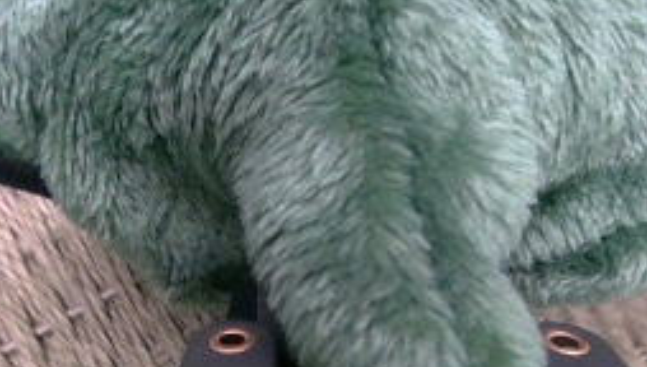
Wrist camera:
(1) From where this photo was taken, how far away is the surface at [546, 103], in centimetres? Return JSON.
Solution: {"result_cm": 8.1}
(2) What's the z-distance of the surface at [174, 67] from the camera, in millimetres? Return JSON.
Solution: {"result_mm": 78}
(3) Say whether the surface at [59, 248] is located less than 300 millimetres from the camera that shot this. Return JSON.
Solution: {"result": true}
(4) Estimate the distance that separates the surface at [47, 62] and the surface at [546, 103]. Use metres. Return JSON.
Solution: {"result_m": 0.073}
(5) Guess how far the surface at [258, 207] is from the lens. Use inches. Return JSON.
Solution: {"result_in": 2.9}
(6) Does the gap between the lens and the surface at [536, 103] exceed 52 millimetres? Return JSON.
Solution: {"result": true}
